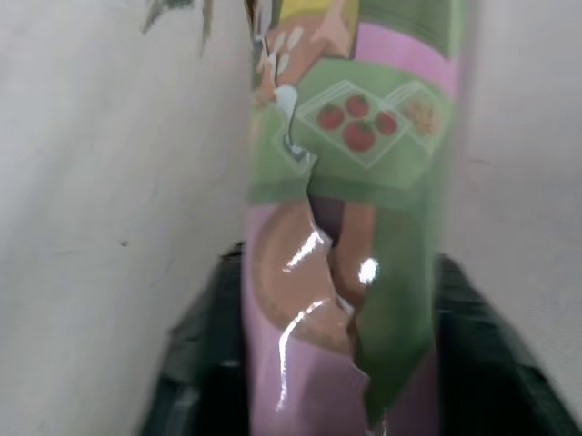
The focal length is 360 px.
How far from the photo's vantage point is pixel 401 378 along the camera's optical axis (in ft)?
0.199

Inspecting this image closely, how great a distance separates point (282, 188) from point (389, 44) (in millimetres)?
32

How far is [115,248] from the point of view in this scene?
123mm

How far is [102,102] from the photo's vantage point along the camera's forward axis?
13.9 cm

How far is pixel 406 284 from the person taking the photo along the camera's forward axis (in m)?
0.061

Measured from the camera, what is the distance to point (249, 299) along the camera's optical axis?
0.210ft

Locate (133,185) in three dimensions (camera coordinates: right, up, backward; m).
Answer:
(-0.055, 0.012, -0.129)

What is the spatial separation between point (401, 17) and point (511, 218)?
2.74 inches

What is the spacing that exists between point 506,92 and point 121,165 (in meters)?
0.134

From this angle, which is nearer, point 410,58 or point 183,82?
point 410,58

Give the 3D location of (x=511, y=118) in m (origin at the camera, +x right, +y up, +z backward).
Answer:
(0.070, 0.032, -0.111)

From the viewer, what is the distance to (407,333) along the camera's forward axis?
2.39 inches

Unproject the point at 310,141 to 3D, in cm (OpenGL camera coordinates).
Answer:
(0.4, 1.4, -6.3)

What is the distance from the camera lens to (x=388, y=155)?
62 mm

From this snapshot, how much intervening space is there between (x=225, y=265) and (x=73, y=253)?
7.7 centimetres

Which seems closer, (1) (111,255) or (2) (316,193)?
(2) (316,193)

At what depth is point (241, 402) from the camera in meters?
0.061

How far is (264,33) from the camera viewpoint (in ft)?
0.235

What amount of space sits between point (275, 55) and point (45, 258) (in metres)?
0.111

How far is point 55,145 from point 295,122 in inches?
4.63

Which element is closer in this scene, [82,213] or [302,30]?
[302,30]
